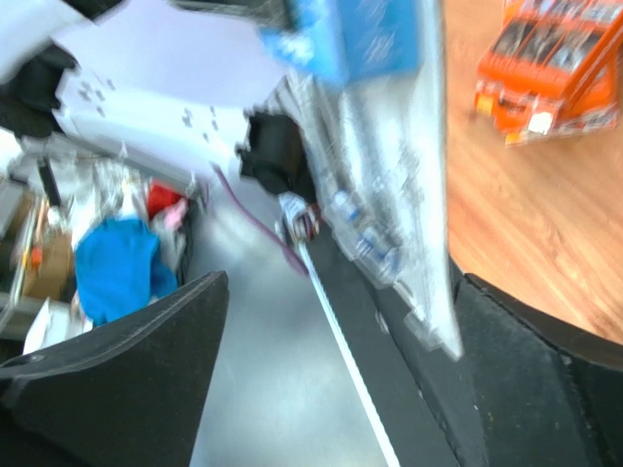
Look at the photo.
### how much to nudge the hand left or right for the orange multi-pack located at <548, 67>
18.1 centimetres to the right

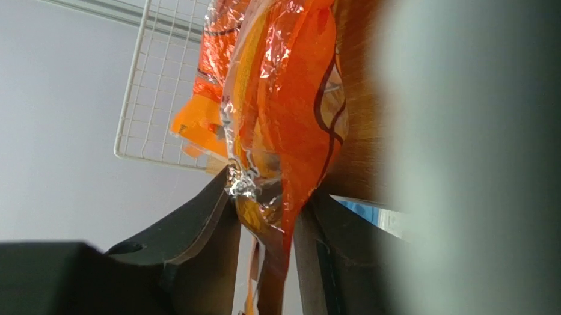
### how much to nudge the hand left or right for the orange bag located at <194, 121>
3.7 centimetres to the left

